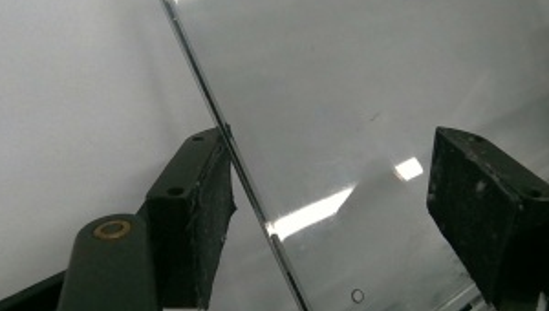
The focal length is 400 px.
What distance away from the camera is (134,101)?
11.0 cm

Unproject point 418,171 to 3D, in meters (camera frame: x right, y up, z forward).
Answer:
(0.054, -0.006, 0.146)

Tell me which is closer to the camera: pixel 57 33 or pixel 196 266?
pixel 196 266

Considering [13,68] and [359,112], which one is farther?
[359,112]

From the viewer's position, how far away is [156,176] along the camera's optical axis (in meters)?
0.111

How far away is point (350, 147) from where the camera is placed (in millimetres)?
137

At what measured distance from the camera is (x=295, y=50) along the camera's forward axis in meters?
0.131

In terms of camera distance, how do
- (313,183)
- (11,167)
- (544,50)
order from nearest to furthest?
(11,167)
(313,183)
(544,50)

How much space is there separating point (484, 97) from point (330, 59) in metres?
0.076

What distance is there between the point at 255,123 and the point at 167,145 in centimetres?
2.7

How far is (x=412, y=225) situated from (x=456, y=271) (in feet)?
0.085

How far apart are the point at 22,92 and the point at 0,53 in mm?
10

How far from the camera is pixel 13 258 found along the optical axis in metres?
0.098

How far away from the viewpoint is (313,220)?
5.08 inches

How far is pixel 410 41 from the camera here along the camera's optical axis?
151mm

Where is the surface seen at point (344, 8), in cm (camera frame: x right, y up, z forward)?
(2.5, 5.2, 14.0)

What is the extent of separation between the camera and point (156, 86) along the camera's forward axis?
11.3 centimetres

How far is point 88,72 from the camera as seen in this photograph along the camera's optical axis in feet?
0.350

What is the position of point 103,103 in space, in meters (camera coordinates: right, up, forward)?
(-0.045, 0.014, 0.108)

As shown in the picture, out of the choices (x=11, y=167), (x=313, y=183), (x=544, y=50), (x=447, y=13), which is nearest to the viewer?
(x=11, y=167)

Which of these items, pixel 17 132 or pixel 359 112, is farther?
pixel 359 112

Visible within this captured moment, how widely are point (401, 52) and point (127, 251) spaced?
0.125m
